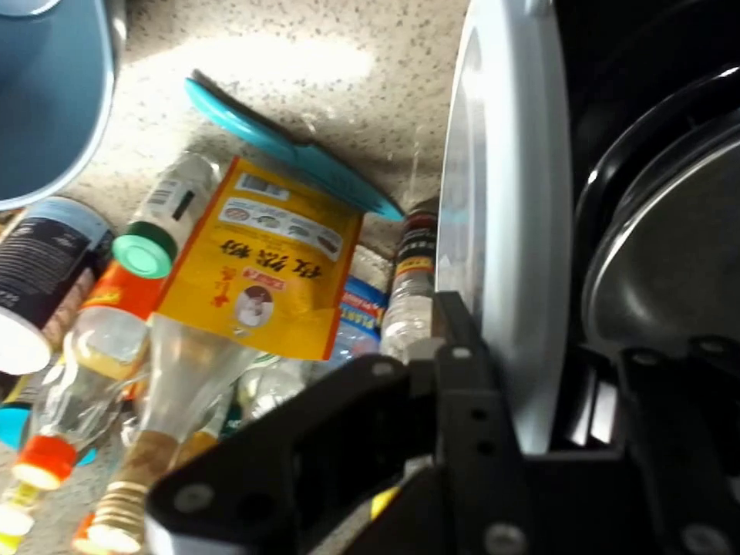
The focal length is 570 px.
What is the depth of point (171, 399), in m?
0.360
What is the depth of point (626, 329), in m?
0.388
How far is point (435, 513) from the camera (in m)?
0.084
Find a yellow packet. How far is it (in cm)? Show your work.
Location: (261, 270)
Edges: (193, 232), (341, 295)
Span in the image = sqrt((341 - 193)^2 + (295 - 232)^2) = 161 px
True span: about 11.6 cm
Distance from the camera = focal length * true span / span in the image = 570 * 11.6 / 161 = 41.1 cm
